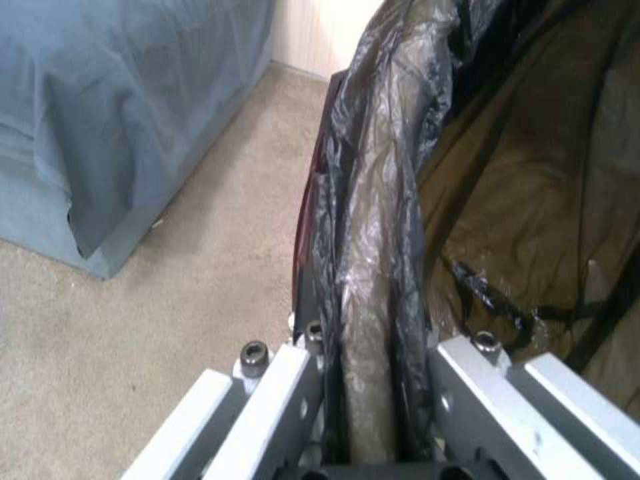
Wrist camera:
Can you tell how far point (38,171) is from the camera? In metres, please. 0.321 metres
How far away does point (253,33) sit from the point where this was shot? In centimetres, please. 74.6 centimetres
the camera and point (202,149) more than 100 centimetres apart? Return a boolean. false
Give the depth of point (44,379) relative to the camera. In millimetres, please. 414 millimetres
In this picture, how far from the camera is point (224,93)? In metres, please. 0.636 metres
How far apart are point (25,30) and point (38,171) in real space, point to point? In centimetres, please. 9.7 centimetres
